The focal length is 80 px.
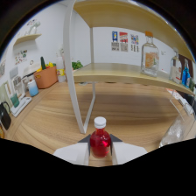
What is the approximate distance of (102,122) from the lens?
0.095 metres

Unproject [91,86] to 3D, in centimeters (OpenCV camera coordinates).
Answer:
(-4.2, -7.9, 48.5)

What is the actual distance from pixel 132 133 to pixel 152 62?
0.615ft

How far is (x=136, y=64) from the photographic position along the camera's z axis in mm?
1636

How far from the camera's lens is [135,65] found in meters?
0.230

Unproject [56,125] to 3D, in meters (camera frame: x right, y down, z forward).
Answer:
(-0.138, 0.090, 0.216)

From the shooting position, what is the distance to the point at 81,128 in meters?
0.182

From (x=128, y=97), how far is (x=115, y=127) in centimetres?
19.4

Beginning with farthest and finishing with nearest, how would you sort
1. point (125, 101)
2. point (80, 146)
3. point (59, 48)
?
point (59, 48), point (125, 101), point (80, 146)

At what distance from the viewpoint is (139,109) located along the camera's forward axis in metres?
0.273

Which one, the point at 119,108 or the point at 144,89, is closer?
the point at 119,108

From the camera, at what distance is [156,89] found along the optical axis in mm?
440

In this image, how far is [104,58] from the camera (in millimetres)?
1672

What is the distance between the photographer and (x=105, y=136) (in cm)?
10.3

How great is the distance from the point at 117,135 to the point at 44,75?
1.881 ft

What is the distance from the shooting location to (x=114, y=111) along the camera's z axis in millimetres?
273

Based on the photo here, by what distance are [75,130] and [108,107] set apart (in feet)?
0.511

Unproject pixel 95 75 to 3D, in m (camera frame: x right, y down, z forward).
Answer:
(-0.003, -0.033, 0.108)

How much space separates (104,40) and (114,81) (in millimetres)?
1903

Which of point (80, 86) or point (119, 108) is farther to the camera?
point (80, 86)

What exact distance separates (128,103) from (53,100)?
1.224ft

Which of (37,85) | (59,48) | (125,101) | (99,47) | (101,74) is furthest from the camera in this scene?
(99,47)

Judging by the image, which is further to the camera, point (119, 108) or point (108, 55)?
point (108, 55)
